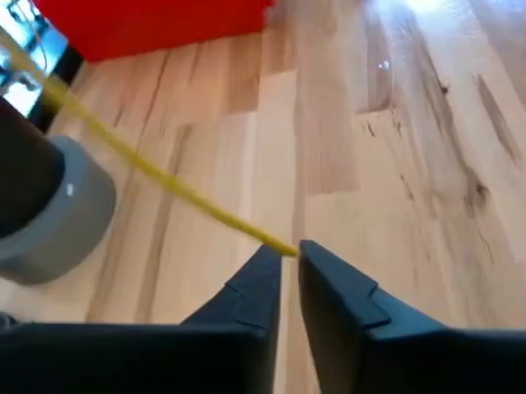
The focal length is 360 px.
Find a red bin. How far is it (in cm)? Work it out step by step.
Position in the image: (110, 27)
Opposite edges: (60, 30), (256, 30)
Span in pixels = 256 - 60 = 196 px
Physical span: about 26.2 cm
Depth = focal length * physical span / span in pixels = 360 * 26.2 / 196 = 48.1 cm
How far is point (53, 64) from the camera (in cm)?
49.7
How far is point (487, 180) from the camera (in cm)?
25.6
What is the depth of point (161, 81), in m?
0.440
